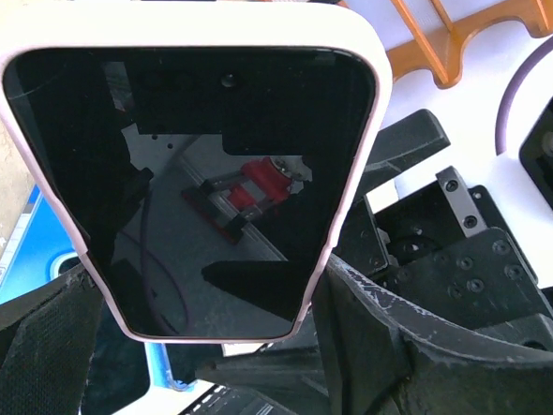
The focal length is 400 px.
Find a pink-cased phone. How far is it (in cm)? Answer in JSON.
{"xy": [141, 25], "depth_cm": 6.8}
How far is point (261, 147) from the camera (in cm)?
8.5
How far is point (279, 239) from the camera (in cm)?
10.7
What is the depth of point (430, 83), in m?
0.77
